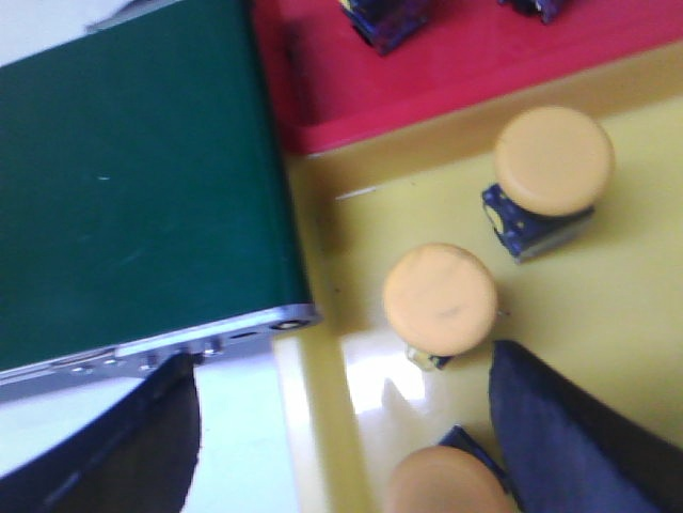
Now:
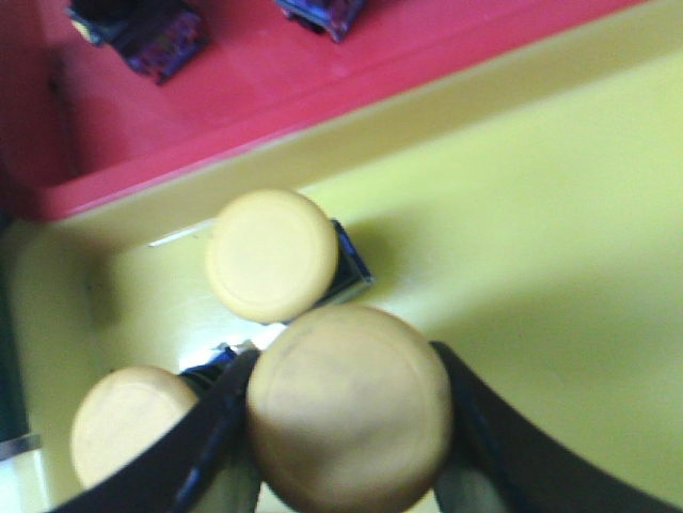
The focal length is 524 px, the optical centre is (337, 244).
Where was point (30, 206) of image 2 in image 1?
[290, 142]
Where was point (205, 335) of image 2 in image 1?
hidden
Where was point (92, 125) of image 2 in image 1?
[320, 89]
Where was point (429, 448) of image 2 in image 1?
moved
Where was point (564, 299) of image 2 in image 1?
out of view
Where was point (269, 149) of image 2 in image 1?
[502, 99]
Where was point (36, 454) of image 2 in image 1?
[294, 343]
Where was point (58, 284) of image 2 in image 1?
[302, 211]
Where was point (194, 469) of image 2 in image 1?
on the gripper
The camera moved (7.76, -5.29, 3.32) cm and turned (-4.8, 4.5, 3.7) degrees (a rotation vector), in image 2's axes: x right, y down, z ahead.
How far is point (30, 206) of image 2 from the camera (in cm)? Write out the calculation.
In image 1: (290, 142)
Lens distortion: small
Corrected for the turn = (290, 142) rotated by (4.8, -4.5, -3.7) degrees = (239, 99)
Disparity in x = 239 - 30 = 209 px
Pixels from centre = 239 - 337 = -98 px
Depth = (focal length * move right - pixels from centre * move ahead) / disparity = (524 * 7.76 - (-98) * 3.32) / 209 = (4066.24 - (-325.36)) / 209 = 4391.6 / 209 = 21.0 cm
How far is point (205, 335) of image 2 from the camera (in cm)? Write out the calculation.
In image 1: hidden, so can't triangulate
Estimated depth ~ 22.7 cm
